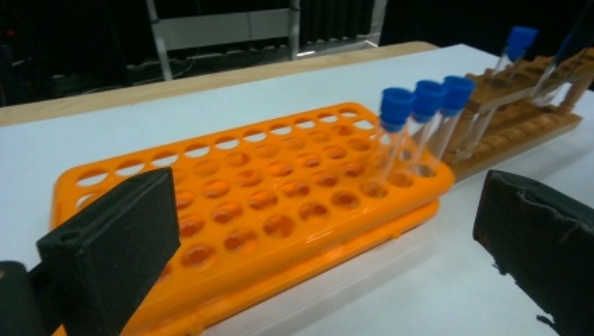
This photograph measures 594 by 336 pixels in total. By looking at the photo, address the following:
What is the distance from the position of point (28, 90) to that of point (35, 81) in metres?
0.14

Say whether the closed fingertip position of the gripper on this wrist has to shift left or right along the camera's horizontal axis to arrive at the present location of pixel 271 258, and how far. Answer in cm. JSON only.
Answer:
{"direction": "left", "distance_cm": 2.3}

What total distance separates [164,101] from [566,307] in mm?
398

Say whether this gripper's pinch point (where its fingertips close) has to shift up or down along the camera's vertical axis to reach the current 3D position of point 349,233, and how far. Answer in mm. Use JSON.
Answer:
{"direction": "down", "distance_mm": 30}

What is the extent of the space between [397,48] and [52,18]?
65.05 inches

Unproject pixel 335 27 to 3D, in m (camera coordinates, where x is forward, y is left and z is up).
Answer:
(2.391, -0.301, 1.117)

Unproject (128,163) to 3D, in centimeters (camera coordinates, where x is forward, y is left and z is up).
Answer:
(20.8, 11.6, 0.4)

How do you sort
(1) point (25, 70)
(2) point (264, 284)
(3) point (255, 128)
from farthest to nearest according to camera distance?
1. (1) point (25, 70)
2. (3) point (255, 128)
3. (2) point (264, 284)

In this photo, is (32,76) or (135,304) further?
(32,76)

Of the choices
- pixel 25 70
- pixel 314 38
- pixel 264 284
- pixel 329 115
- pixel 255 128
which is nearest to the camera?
pixel 264 284

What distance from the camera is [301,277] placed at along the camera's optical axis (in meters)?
0.18

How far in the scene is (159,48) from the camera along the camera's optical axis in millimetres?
1508

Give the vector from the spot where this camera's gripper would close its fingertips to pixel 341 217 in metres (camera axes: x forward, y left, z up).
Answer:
(0.063, -0.016, -0.021)

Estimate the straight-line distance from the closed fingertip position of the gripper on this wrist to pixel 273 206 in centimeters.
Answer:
7.7

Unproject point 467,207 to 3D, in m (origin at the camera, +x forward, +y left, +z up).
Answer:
(0.255, -0.143, -0.033)

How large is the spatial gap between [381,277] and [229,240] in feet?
0.35

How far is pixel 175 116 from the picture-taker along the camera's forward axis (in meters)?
0.35

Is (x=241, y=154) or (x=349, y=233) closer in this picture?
(x=349, y=233)

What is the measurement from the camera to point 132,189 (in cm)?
7.3

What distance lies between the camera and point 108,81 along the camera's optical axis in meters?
1.53

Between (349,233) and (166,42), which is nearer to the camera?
(349,233)

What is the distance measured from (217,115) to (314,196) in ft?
0.69

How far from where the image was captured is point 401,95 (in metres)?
0.15

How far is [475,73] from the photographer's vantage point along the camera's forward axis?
486 millimetres

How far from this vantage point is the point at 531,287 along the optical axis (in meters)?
0.07

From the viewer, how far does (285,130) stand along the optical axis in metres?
0.27

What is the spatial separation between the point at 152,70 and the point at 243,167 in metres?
2.03
